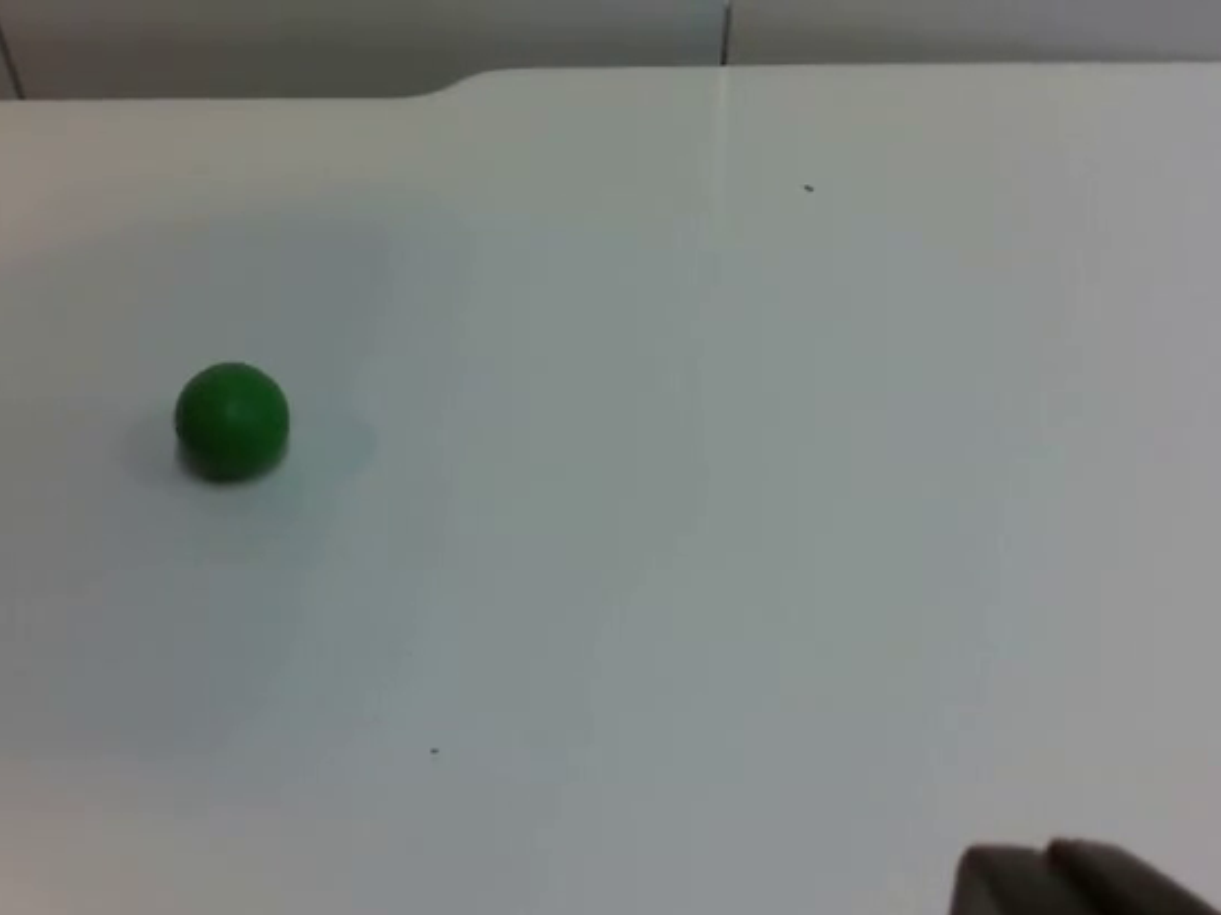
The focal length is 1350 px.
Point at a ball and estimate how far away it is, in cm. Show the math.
Location: (235, 421)
Edge pixels: (232, 363), (232, 484)
Apparent span = 484 − 363 = 121 px
Physical span ≈ 4.7 cm
Distance = focal length × physical span ÷ apparent span = 1350 × 4.7 ÷ 121 = 52.4 cm
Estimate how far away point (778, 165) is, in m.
0.69
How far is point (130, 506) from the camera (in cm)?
53.5
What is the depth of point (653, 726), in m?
0.46
